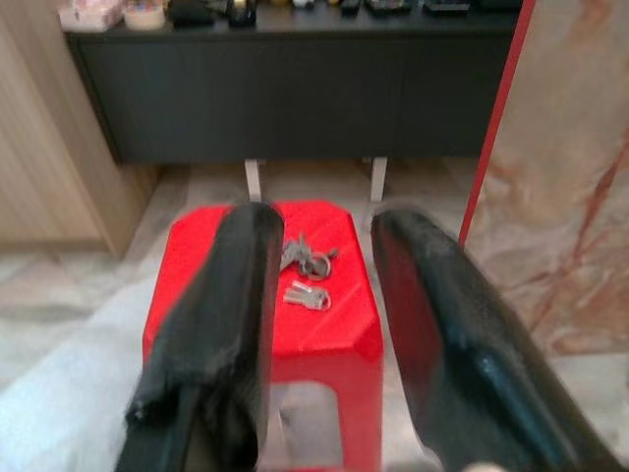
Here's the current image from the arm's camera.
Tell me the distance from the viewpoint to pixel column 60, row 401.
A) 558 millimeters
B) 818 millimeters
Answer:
B) 818 millimeters
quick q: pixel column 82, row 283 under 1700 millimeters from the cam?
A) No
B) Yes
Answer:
B) Yes
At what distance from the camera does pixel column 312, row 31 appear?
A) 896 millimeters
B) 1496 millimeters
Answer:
A) 896 millimeters
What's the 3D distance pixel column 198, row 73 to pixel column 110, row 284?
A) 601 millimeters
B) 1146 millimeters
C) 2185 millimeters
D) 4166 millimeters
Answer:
A) 601 millimeters
